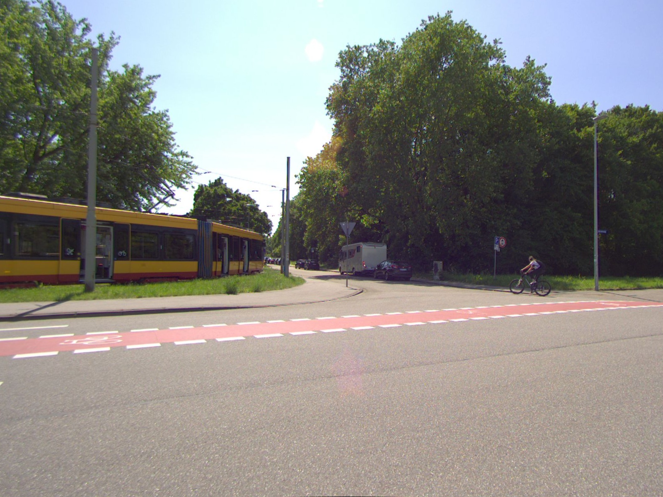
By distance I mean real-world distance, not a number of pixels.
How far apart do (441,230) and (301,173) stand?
12836 mm

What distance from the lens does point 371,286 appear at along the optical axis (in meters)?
19.9

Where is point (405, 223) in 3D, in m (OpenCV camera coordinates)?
(6.38, -2.09, 34.99)

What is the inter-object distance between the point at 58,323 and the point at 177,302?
3.59 meters

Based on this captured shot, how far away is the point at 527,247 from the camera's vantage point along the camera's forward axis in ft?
110

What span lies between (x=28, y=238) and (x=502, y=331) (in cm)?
1853

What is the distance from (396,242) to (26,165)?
95.2 feet

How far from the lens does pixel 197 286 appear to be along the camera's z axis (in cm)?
1553

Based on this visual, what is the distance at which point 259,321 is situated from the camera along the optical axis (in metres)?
9.24

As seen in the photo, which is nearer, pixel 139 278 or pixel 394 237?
pixel 139 278

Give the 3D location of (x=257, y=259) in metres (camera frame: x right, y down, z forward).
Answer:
(-5.83, 0.87, 32.60)

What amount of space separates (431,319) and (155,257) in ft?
47.5

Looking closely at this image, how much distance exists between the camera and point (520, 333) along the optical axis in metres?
7.77

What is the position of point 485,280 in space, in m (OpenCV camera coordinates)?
(9.13, 1.79, 23.70)

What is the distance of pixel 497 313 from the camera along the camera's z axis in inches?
415

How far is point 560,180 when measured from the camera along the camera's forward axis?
106 ft

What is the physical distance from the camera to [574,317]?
989 centimetres

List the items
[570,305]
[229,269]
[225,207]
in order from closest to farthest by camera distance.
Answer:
1. [570,305]
2. [229,269]
3. [225,207]

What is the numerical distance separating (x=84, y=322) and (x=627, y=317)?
42.0 feet

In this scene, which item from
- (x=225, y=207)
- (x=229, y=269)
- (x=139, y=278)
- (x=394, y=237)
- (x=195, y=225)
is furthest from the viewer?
(x=225, y=207)

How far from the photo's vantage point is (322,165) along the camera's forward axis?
35.5 metres

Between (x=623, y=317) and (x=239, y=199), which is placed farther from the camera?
(x=239, y=199)

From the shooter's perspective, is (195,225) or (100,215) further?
(195,225)
